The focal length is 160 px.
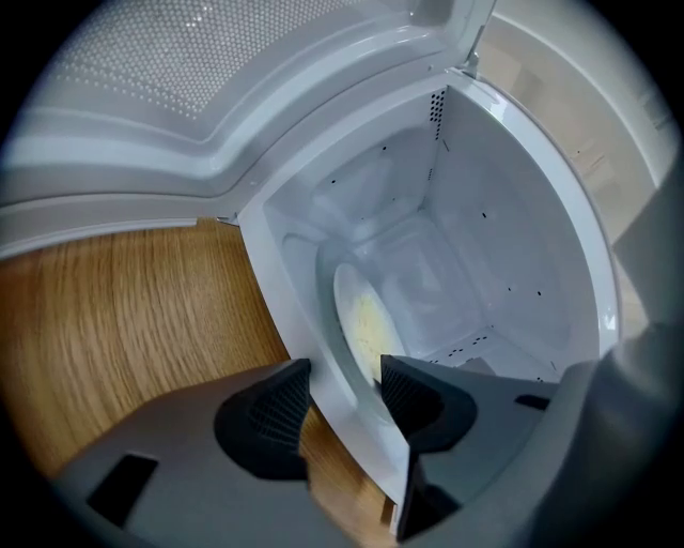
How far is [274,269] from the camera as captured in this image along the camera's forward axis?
118mm

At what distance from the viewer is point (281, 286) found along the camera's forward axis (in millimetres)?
116

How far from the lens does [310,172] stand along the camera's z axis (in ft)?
0.43

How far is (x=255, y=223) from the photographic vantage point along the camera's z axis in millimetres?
124

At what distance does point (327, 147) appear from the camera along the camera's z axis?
0.389 ft

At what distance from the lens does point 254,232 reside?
0.12m

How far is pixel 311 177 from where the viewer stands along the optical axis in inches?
5.15
